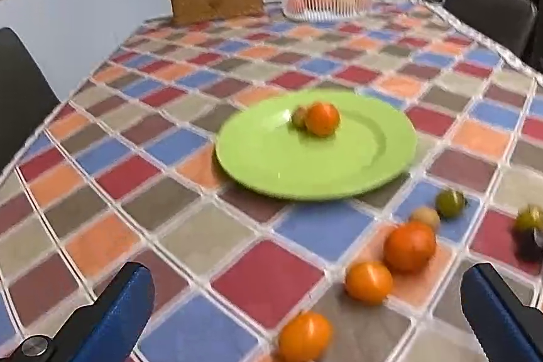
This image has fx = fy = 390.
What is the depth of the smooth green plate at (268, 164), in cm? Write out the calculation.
Actual span ≈ 22.0 cm
Edges: (214, 148), (417, 141)
Span in the image = √((417 − 214)² + (148 − 141)²) = 203 px
Depth = focal length × actual span ÷ span in the image = 390 × 22.0 ÷ 203 = 42.3 cm
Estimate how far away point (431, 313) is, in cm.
25.1
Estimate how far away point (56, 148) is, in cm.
48.1
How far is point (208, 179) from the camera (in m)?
0.40
